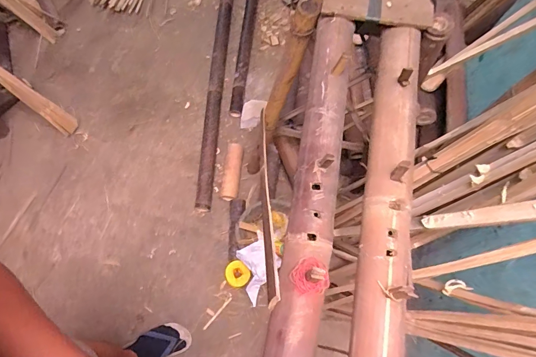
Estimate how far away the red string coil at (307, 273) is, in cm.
46.1
